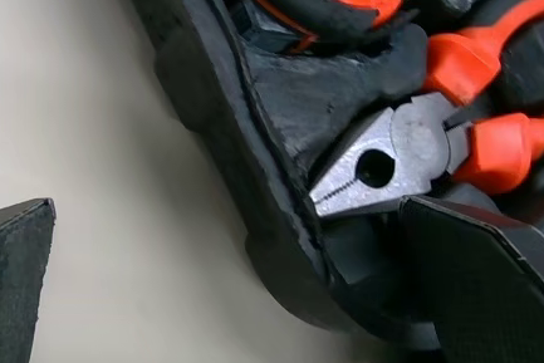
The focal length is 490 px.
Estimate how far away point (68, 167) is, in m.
0.102
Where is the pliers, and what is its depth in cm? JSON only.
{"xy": [406, 146], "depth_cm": 10.9}
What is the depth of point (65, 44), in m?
0.107
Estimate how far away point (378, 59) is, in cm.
11.2
